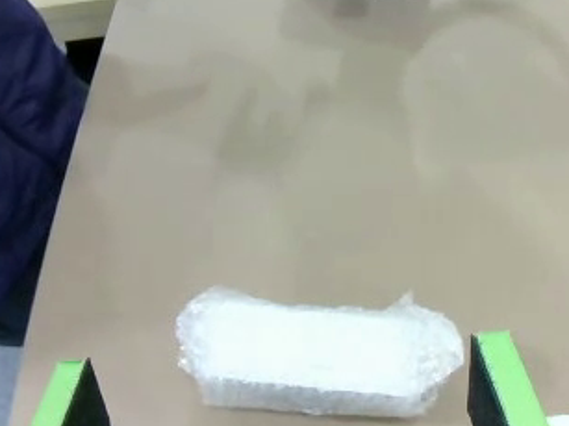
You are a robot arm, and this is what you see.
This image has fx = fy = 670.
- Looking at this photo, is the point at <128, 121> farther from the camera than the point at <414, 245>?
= yes
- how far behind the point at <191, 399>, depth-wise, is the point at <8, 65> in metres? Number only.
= 0.133
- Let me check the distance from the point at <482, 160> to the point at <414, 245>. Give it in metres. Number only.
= 0.095
